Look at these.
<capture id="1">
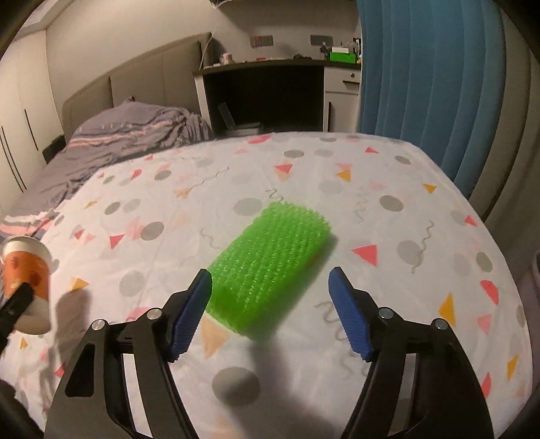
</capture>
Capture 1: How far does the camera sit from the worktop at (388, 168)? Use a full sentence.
The camera sees the worktop at (388, 168) at a depth of 28.5 centimeters.

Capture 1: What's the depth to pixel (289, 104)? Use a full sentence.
The scene depth at pixel (289, 104) is 117.2 centimeters.

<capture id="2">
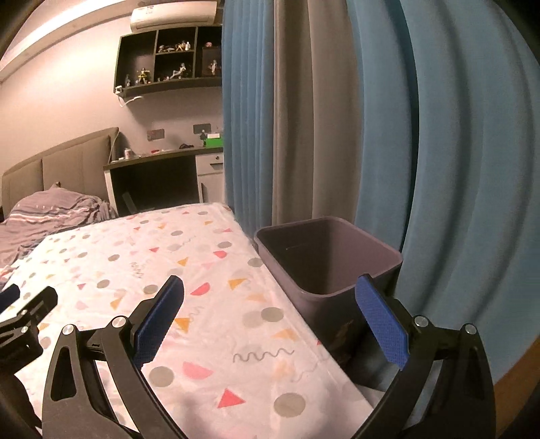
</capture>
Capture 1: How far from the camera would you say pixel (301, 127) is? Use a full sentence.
Measured from the camera, pixel (301, 127) is 124.2 centimeters away.

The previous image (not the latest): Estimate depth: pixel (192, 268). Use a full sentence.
From where the picture was taken, pixel (192, 268) is about 18.2 centimeters away.

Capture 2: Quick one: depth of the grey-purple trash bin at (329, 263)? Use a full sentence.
The z-distance from the camera to the grey-purple trash bin at (329, 263) is 53.5 centimeters.

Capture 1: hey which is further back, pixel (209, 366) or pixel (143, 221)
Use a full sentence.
Given pixel (209, 366) and pixel (143, 221), the farther one from the lens is pixel (143, 221).

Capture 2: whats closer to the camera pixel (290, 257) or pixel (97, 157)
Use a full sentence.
Checking pixel (290, 257) against pixel (97, 157), the one with less depth is pixel (290, 257).

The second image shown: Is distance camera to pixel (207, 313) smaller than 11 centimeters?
no

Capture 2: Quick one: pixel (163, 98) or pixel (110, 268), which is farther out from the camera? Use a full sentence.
Of the pair pixel (110, 268) and pixel (163, 98), the one farther out is pixel (163, 98).

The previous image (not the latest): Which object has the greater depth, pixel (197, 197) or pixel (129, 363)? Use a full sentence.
Between pixel (129, 363) and pixel (197, 197), the one that lies farther from the camera is pixel (197, 197).

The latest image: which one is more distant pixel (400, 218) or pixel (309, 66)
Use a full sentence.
Comparing how far pixel (400, 218) and pixel (309, 66) are from the camera, the farther is pixel (309, 66).

